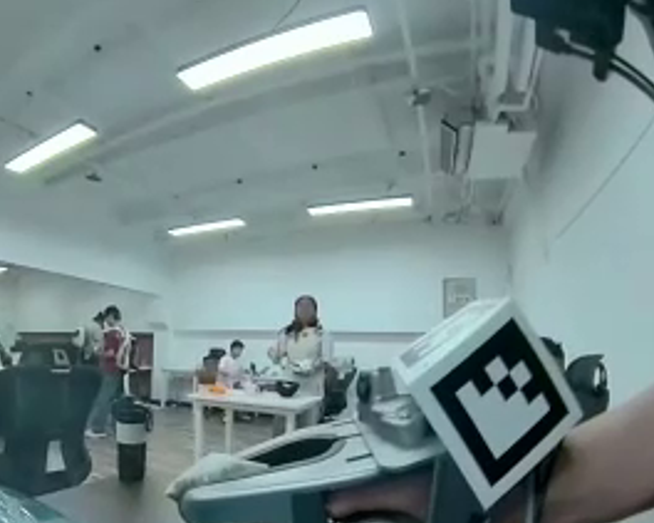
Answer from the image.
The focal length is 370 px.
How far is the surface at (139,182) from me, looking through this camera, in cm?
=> 496.1 centimetres
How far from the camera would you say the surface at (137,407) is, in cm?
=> 77.9 centimetres
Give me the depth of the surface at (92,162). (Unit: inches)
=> 165.7 inches
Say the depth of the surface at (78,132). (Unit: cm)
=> 263.8 centimetres
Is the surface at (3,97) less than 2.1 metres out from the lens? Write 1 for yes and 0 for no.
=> 0
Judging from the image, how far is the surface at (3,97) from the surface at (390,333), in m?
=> 5.525 metres
